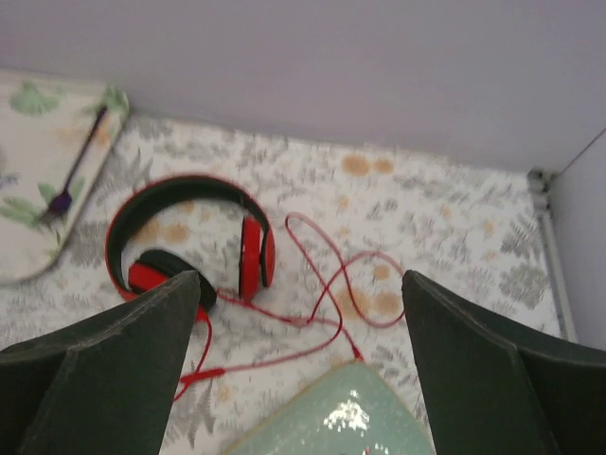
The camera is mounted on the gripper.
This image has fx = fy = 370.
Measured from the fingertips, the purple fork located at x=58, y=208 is 41.8 cm away.
